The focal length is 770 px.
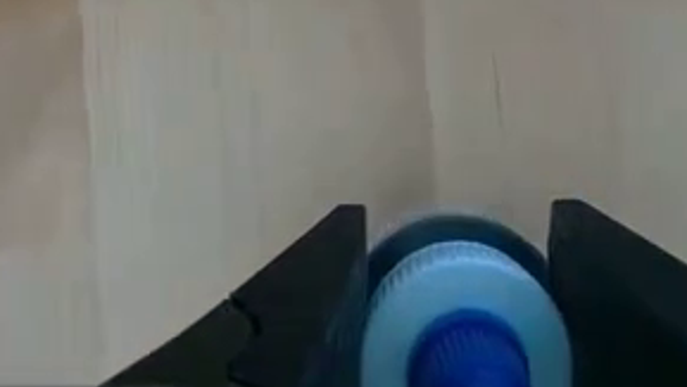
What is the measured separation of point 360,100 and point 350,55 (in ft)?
0.039

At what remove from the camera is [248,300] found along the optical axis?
0.078m

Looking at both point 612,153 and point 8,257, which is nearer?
point 612,153

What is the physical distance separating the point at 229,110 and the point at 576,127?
0.294 ft

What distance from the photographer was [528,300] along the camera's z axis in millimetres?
90

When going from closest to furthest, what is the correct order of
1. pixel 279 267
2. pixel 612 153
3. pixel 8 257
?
pixel 279 267, pixel 612 153, pixel 8 257

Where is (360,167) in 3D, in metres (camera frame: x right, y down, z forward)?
(0.005, -0.007, 0.199)

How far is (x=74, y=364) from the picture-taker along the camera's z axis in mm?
211

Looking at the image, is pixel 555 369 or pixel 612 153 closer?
pixel 555 369

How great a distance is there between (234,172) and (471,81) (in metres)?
0.066

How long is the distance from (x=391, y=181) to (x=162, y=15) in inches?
2.95

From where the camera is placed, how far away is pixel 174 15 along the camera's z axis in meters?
0.204

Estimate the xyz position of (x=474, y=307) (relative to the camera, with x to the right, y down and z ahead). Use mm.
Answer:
(15, 13, 89)

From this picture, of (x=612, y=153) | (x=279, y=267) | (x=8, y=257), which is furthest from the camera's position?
(x=8, y=257)

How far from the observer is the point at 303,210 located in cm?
20.2

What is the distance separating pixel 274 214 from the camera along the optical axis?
0.203 m

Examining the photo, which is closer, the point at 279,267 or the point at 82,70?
the point at 279,267

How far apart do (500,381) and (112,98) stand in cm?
15.4

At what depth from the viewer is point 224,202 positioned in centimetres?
20.4

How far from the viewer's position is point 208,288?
0.206 m

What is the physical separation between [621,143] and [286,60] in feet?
0.290

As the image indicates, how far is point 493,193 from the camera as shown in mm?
195

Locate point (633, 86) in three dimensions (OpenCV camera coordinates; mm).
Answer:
(73, -27, 189)
